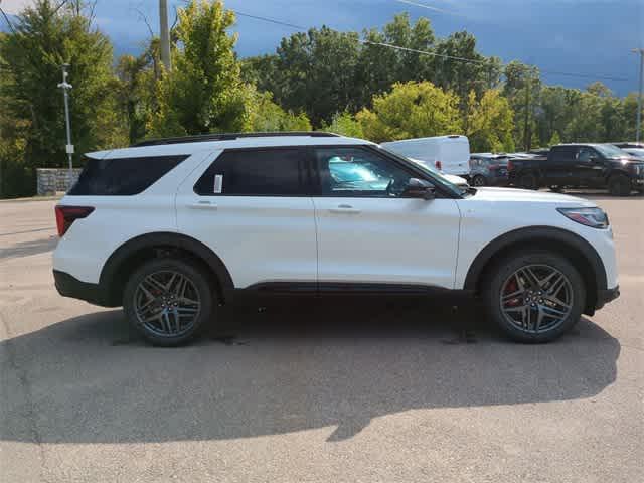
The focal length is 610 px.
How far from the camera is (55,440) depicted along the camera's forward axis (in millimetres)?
3592

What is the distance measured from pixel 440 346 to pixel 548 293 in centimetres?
100

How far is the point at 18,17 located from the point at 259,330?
128 ft

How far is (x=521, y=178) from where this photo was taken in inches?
934

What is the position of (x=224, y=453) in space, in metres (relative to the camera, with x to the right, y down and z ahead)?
(-0.53, 1.17, 3.38)

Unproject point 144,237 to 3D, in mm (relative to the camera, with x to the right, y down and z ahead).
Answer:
(-1494, -30, 5164)

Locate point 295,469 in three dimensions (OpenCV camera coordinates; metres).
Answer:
(-0.14, 1.19, 3.21)

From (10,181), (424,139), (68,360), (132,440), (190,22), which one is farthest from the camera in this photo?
(10,181)

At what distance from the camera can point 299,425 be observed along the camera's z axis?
3.71 meters

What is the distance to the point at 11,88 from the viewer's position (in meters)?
37.5

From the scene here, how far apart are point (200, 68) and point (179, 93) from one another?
24.8 inches

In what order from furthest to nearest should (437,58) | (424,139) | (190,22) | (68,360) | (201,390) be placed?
(437,58)
(424,139)
(190,22)
(68,360)
(201,390)

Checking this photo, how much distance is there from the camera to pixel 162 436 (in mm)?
3607

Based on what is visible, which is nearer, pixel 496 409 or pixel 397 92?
pixel 496 409

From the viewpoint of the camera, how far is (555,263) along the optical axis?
502 centimetres

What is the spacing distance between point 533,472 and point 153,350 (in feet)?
10.8

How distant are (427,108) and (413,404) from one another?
3653 cm

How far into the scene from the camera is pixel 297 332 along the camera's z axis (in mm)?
5645

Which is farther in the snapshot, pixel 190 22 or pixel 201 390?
pixel 190 22

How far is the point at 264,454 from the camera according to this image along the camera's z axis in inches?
132

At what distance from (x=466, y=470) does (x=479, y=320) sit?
9.49 ft

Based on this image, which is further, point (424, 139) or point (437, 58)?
point (437, 58)

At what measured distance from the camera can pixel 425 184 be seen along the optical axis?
5031mm
